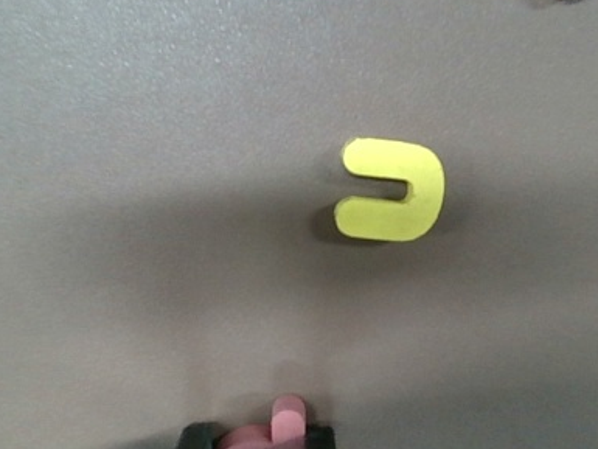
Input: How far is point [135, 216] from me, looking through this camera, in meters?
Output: It's 0.145 meters away.
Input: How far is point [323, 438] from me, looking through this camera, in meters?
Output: It's 0.151 meters away.
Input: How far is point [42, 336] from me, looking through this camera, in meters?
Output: It's 0.149 meters away.
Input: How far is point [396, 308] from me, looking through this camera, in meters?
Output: It's 0.151 meters away.
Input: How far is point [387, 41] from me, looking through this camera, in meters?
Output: It's 0.140 meters away.
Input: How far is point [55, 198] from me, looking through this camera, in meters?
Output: It's 0.143 meters away.
